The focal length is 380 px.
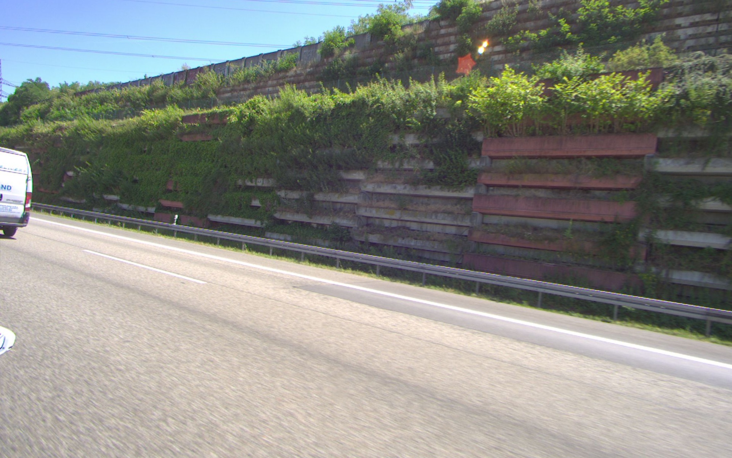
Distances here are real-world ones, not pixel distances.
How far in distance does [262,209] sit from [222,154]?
5.80 m

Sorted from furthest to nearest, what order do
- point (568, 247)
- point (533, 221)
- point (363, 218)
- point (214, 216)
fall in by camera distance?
point (214, 216) → point (363, 218) → point (533, 221) → point (568, 247)

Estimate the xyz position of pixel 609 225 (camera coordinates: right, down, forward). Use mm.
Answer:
(9248, -498, 14376)

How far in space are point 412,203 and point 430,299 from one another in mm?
8775

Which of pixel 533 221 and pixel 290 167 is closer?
pixel 533 221

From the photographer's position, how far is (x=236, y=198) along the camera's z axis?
2397 centimetres

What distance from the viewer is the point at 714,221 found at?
12937 millimetres

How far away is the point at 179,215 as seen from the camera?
26853mm

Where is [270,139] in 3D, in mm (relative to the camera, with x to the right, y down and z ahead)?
(-6111, -6024, 23631)

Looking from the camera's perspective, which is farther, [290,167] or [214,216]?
[214,216]

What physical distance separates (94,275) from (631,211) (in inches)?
642

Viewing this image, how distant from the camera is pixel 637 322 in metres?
11.6

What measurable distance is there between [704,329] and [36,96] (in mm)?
89027

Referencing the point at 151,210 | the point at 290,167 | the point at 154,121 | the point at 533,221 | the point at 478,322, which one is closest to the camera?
the point at 478,322

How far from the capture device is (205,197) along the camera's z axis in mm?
25632

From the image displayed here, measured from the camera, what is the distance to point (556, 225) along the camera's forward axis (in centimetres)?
1531

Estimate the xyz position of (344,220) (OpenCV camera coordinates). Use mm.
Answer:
(-1232, -957, 19652)

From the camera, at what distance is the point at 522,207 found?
15353mm

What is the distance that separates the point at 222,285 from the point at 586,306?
11.6m

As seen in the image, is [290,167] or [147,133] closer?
[290,167]

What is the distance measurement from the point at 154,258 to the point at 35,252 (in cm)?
290

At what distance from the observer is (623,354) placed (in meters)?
6.74

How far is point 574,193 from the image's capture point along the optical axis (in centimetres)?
1490
